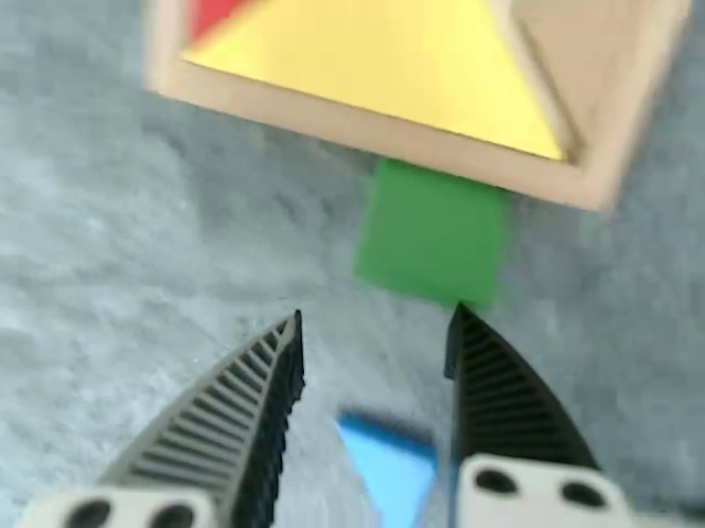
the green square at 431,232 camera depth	12.7 centimeters.
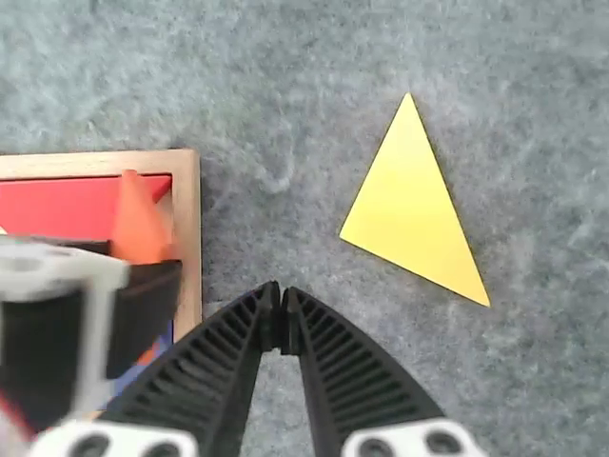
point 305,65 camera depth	19.9 centimeters.
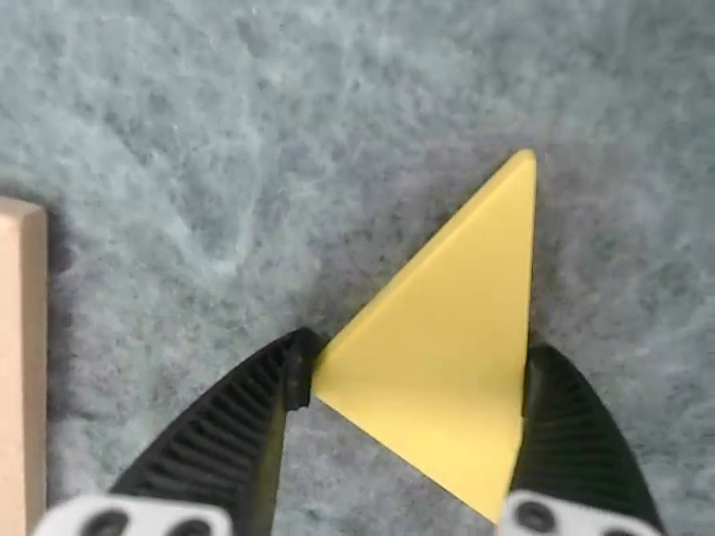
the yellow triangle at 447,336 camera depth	10.5 centimeters.
